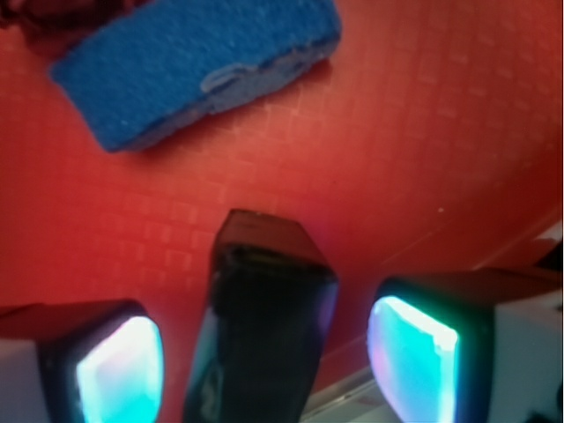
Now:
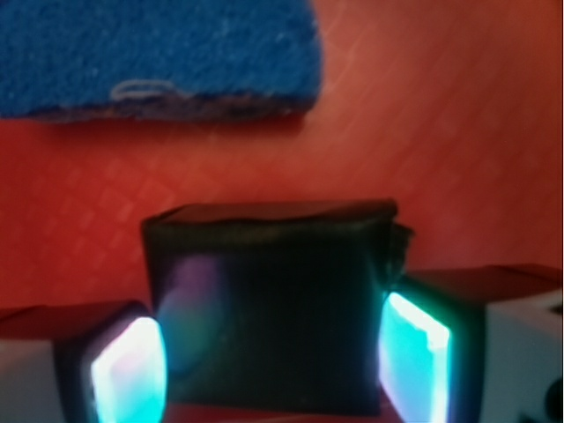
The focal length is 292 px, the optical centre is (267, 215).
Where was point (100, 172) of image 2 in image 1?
[194, 171]
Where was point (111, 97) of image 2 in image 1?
[202, 91]
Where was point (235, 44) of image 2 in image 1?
[273, 19]
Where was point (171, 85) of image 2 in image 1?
[240, 64]
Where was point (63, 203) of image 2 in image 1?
[174, 207]
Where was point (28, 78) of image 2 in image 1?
[134, 105]
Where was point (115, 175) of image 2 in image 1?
[206, 168]
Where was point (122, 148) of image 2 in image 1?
[204, 145]
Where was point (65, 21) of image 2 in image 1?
[147, 54]
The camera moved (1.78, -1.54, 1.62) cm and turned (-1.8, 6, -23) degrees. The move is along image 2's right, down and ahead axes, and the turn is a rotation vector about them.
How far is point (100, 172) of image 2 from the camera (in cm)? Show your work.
Same point in image 1: (194, 171)
Lens distortion: small
Corrected for the turn = (194, 171) rotated by (1.8, -6, 23) degrees = (187, 128)
Shift in x = 187 - 100 = 87 px
Pixels from centre = 187 - 267 = -80 px
Depth = (focal length * move right - pixels from centre * move ahead) / shift = (292 * 1.78 - (-80) * 1.62) / 87 = (519.76 - (-129.6)) / 87 = 649.36 / 87 = 7.5 cm
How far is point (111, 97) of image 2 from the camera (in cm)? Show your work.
Same point in image 1: (202, 91)
Lens distortion: too large to triangulate
Depth ~ 4.9 cm
